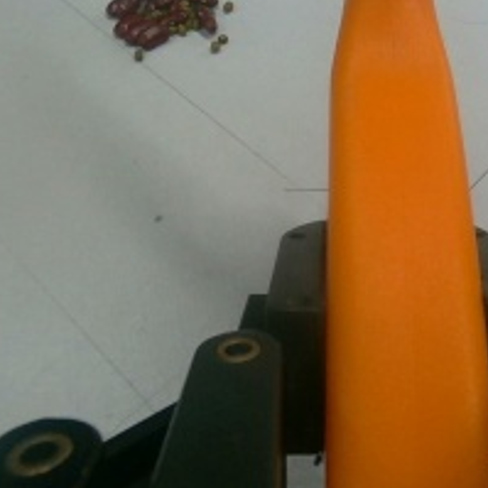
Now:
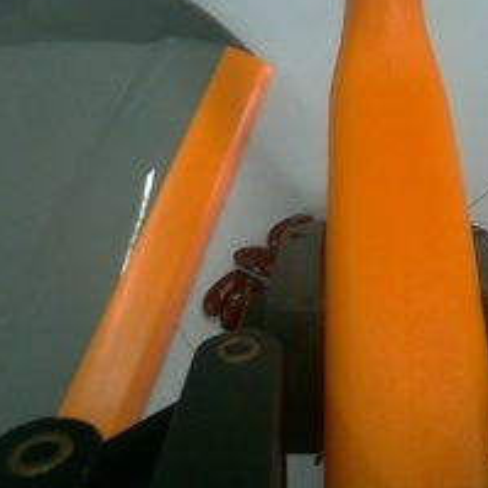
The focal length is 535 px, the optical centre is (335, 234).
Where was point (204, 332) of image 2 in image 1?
[108, 24]
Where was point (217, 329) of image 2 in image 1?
[115, 23]
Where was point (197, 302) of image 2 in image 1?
[102, 14]
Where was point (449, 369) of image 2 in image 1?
moved
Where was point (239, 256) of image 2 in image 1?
out of view
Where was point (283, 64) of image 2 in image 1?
out of view
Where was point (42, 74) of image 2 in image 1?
out of view
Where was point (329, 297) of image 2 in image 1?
on the gripper
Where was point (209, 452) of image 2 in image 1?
on the gripper
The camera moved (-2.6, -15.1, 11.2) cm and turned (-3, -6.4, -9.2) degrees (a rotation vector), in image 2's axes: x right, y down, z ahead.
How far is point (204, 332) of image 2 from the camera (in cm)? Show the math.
Match in image 1: (108, 24)
Lens distortion: small
Without the rotation = (108, 24) rotated by (3, 6.4, 9.2) degrees = (209, -29)
Shift in y = -29 − 332 = -361 px
Pixels from centre = -29 − 234 = -263 px
Depth = (focal length × move down − pixels from centre × move ahead) ÷ shift = (535 × (-15.1) − (-263) × 11.2) ÷ (-361) = (-8078.5 − (-2945.6)) ÷ (-361) = -5132.9 ÷ (-361) = 14.2 cm
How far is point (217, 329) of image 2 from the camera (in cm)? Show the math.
Match in image 1: (115, 23)
Lens distortion: small
Without the rotation = (115, 23) rotated by (3, 6.4, 9.2) degrees = (215, -30)
Shift in y = -30 − 329 = -359 px
Pixels from centre = -30 − 234 = -264 px
Depth = (focal length × move down − pixels from centre × move ahead) ÷ shift = (535 × (-15.1) − (-264) × 11.2) ÷ (-359) = (-8078.5 − (-2956.8)) ÷ (-359) = -5121.7 ÷ (-359) = 14.3 cm
